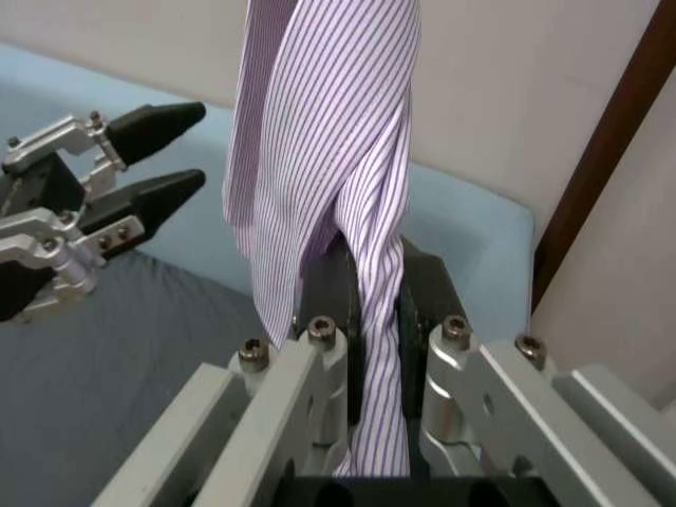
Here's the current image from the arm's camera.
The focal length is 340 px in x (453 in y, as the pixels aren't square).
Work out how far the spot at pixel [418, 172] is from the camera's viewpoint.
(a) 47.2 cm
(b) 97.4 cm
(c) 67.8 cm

(c) 67.8 cm

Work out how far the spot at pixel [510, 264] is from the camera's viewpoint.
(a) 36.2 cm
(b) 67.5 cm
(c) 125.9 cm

(b) 67.5 cm

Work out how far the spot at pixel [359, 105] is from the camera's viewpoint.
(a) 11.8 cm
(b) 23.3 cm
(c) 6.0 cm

(a) 11.8 cm

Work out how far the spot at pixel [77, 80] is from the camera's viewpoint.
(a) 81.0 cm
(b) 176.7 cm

(a) 81.0 cm

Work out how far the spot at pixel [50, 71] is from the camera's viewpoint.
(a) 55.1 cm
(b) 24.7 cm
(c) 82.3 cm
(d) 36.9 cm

(c) 82.3 cm

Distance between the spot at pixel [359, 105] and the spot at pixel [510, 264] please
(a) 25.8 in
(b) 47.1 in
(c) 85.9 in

(a) 25.8 in

